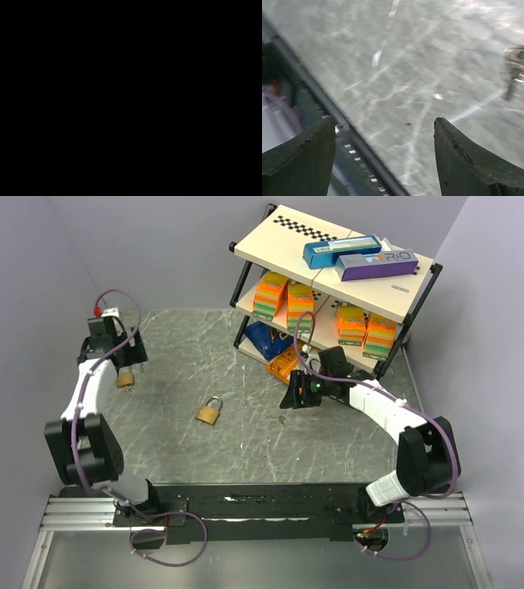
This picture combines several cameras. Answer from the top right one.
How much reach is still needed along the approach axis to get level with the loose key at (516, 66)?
Approximately 6 cm.
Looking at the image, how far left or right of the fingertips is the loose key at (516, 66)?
Right 9 cm.
